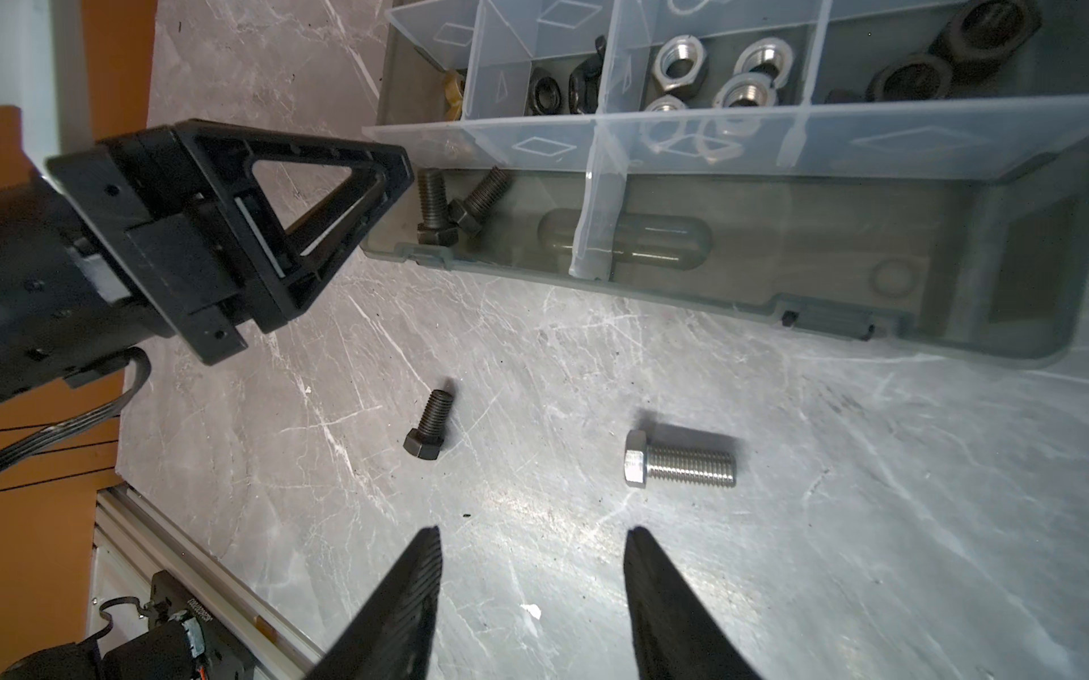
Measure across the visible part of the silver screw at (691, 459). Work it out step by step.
True size ≈ 4.9 cm
Edges: (624, 459), (733, 459)
Size in the image = 733 - 624 = 109 px
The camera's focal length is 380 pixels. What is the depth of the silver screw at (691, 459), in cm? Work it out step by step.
Distance from the camera = focal length * true size / size in the image = 380 * 4.9 / 109 = 17.1 cm
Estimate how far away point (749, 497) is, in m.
0.182
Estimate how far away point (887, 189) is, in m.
0.160
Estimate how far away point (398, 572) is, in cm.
7.7
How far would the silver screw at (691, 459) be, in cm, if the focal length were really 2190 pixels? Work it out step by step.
Distance from the camera = focal length * true size / size in the image = 2190 * 4.9 / 109 = 98.4 cm
